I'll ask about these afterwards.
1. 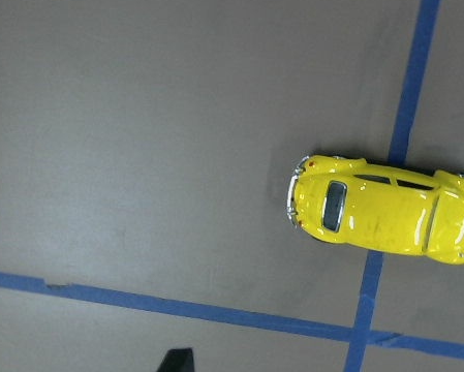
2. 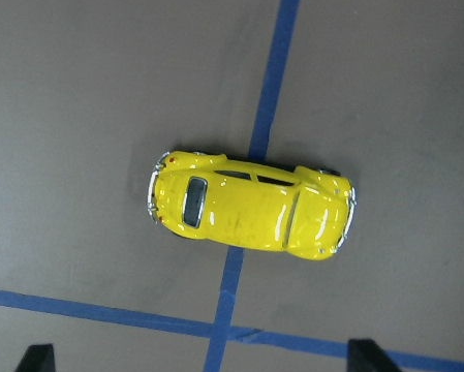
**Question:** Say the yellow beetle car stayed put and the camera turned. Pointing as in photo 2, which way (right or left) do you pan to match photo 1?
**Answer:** Left

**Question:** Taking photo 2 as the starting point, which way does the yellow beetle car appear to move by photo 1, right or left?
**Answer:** Right

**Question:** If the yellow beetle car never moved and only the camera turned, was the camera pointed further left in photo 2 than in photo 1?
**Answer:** No

